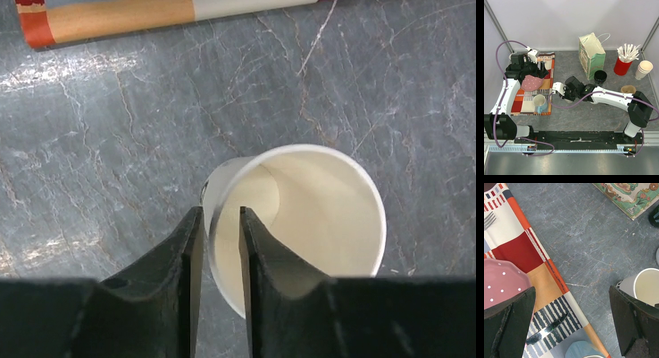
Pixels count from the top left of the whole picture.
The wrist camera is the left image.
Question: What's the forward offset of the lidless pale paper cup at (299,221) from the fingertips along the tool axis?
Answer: 3.6 cm

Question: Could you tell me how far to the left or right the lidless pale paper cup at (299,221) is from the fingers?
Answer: 4.8 cm to the right

